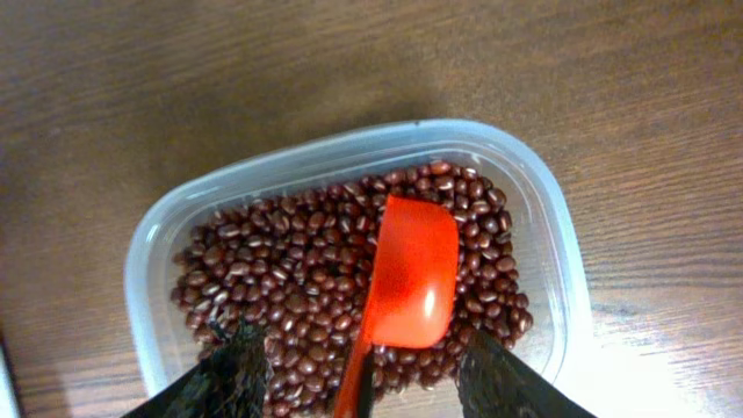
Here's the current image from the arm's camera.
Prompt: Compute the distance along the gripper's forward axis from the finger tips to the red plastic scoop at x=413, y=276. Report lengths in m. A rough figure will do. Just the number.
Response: 0.04

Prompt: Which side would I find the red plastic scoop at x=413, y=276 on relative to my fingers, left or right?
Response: right

